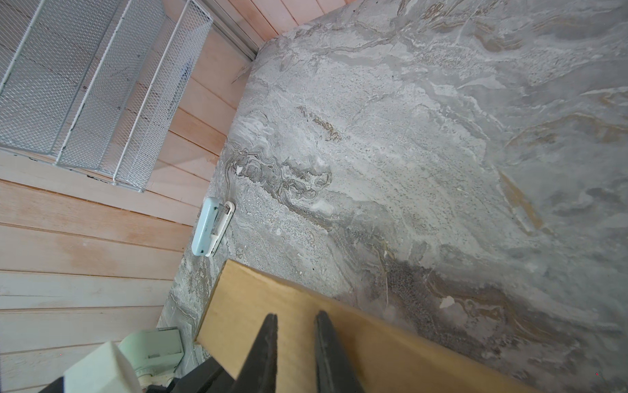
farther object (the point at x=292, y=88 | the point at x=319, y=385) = the point at x=292, y=88
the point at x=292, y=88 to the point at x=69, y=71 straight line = 14.9 in
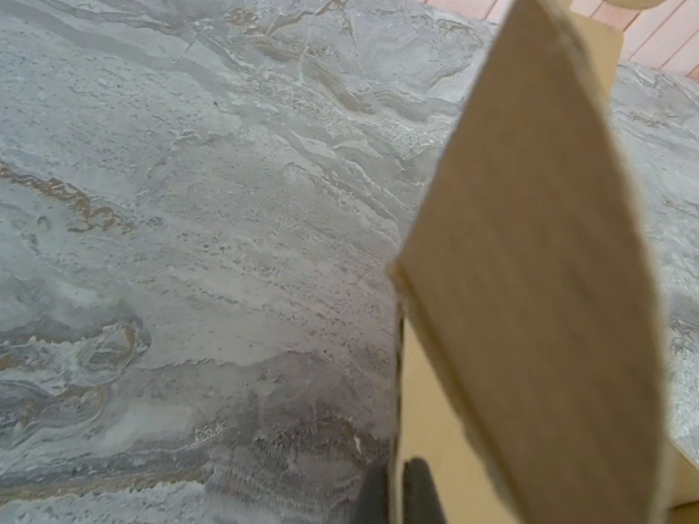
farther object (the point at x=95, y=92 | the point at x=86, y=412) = the point at x=95, y=92
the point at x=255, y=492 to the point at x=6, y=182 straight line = 7.0 in
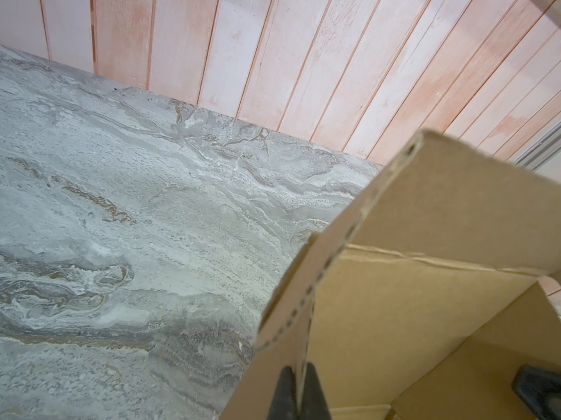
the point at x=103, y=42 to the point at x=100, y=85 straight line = 2.0 in
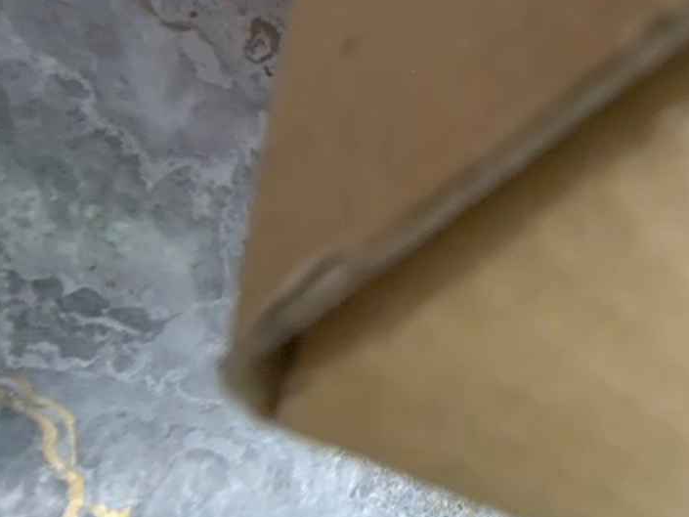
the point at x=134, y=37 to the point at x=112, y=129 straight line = 0.7 in
